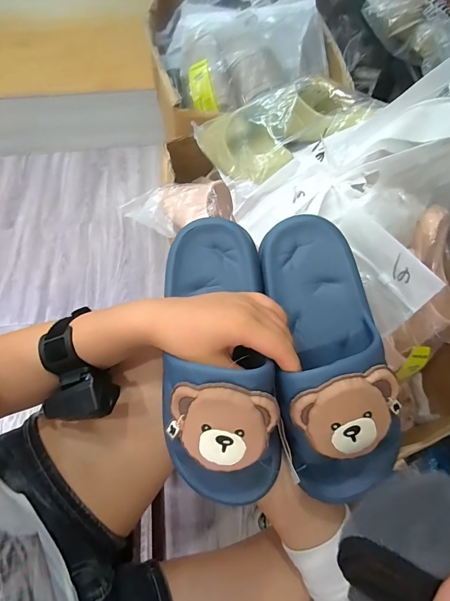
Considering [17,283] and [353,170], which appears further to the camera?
[17,283]

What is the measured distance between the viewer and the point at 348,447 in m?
0.269

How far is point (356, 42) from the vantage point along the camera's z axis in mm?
859

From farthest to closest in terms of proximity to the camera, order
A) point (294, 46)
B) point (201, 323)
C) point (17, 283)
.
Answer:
1. point (17, 283)
2. point (294, 46)
3. point (201, 323)

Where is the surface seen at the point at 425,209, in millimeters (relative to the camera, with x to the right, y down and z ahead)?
(269, -122, 467)

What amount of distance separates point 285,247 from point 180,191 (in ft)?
0.819

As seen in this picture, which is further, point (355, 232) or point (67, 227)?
point (67, 227)

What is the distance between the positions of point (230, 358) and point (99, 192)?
131.6 cm

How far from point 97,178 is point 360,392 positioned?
145.6 centimetres

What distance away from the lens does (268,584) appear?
40.9 centimetres

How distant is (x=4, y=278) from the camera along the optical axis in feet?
4.110

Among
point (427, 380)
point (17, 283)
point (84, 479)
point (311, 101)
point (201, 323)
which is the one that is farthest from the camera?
point (17, 283)

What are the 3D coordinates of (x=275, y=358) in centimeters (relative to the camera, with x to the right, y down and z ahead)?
(3.9, 4.5, 26.8)

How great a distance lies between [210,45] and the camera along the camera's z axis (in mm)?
768

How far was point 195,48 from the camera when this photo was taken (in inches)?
30.96

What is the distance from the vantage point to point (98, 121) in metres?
1.699

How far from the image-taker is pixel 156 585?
390mm

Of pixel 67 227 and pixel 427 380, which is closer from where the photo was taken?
pixel 427 380

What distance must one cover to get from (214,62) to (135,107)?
1145 millimetres

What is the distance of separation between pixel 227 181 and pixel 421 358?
0.357 m

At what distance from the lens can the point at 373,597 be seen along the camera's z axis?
0.193m

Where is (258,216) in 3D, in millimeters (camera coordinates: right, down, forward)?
(43, -107, 447)

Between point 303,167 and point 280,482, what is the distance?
36.8 centimetres
